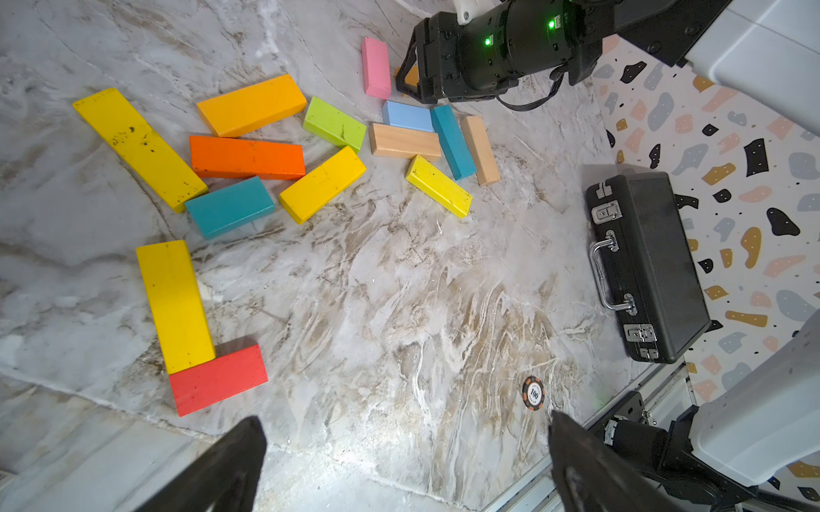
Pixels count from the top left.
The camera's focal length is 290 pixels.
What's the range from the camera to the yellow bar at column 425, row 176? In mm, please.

roughly 344 mm

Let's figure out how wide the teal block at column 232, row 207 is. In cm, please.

roughly 3.3 cm

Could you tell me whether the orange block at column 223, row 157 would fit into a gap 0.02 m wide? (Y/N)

N

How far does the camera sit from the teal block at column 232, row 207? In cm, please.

roughly 24.4 cm

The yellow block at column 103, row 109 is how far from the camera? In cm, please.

roughly 21.7 cm

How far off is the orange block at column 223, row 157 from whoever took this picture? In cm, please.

roughly 24.8 cm

